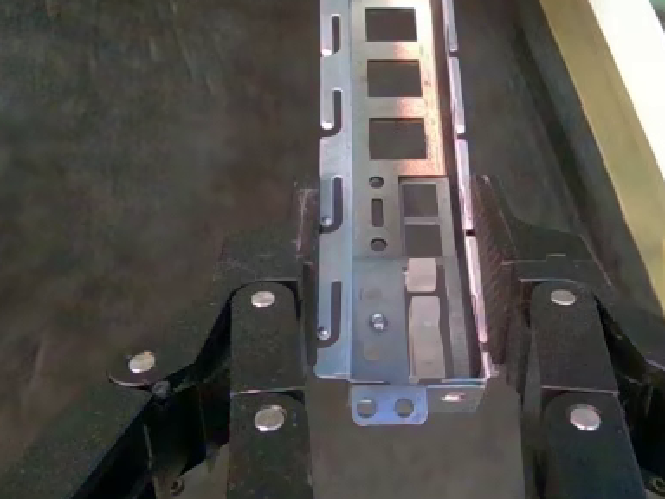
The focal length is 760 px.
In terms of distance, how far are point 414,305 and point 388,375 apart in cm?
1.5

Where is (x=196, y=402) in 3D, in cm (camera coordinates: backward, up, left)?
(-11.2, -2.2, 2.0)

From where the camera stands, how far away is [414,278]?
14.8 cm

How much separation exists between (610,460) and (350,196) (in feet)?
0.269

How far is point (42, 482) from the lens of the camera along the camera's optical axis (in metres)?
0.088

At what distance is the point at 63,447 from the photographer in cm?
9.3

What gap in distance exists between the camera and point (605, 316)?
0.117 m

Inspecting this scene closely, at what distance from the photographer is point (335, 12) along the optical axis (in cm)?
17.8

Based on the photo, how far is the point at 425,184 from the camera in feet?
0.517

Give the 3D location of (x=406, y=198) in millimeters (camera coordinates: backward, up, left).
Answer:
(-156, 11, -15)

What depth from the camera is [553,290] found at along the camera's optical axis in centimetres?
12.0

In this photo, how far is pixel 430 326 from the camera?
5.66 inches

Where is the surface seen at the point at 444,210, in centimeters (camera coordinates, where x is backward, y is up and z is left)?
(-15.5, 0.8, -2.3)

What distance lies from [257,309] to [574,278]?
5.3 cm

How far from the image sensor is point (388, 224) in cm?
15.4
